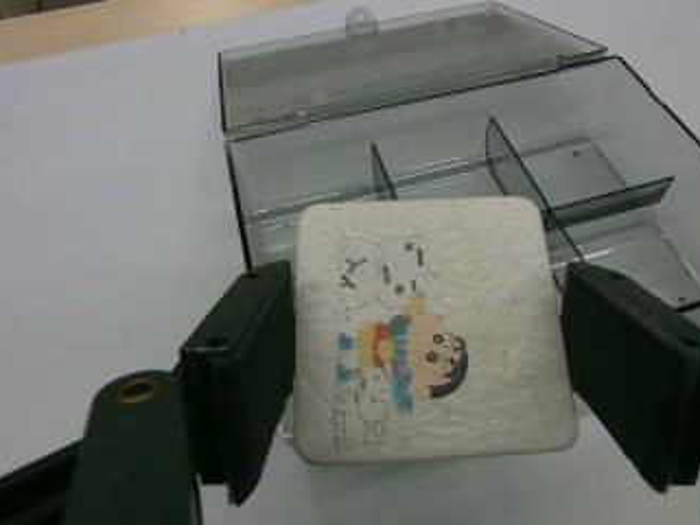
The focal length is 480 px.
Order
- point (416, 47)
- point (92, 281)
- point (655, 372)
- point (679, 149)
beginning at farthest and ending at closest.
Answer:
point (416, 47) > point (92, 281) > point (679, 149) > point (655, 372)

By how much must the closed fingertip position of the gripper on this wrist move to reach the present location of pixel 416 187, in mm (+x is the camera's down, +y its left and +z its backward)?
(-43, -13, -119)

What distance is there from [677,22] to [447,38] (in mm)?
165

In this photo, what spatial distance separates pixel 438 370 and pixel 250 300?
36mm

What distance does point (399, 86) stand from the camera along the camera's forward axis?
0.272 meters

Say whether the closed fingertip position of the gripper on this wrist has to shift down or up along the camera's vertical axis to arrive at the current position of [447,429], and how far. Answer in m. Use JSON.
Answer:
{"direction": "down", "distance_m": 0.023}

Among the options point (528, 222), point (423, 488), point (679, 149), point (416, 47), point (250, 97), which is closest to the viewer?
point (528, 222)

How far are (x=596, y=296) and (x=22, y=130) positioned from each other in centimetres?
30.3

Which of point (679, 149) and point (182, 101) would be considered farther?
point (182, 101)

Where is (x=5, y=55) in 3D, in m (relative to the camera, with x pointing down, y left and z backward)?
(-0.141, 0.234, -0.340)

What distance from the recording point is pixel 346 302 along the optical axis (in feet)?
0.298

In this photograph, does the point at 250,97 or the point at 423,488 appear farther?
the point at 250,97

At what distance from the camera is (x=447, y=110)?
0.697 ft

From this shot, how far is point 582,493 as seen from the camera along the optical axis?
15.7 centimetres

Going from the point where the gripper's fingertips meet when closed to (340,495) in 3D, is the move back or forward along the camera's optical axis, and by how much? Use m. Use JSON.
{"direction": "forward", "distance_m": 0.051}

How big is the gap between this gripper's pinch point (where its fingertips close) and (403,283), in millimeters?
22

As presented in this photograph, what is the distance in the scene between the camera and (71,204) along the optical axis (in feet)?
0.789

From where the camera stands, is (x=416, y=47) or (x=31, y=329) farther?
(x=416, y=47)

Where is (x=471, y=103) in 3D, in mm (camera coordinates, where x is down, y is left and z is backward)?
(-73, -56, -213)

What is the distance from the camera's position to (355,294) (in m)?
0.091

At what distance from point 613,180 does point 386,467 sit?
17.6 cm

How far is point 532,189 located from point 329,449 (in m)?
0.154

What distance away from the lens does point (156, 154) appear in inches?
10.11

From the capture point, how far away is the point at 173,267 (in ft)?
0.712

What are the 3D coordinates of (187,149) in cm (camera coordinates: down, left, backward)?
(-6.0, 8.6, -25.8)

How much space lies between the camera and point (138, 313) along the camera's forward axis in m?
0.205

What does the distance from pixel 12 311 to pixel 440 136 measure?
0.665ft
